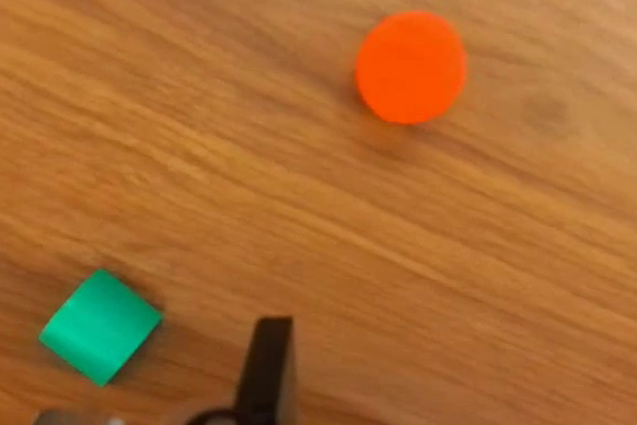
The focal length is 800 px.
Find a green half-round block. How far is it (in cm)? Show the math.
Pixel: (104, 320)
Edge pixels: (69, 363), (130, 289)
Size in the image = √((130 − 69)² + (363 − 289)²) = 96 px
Physical size ≈ 3.4 cm
Depth = focal length × physical size / size in the image = 800 × 3.4 / 96 = 28.3 cm
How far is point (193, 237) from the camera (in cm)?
30.1
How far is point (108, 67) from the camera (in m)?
0.29
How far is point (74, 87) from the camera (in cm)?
29.0
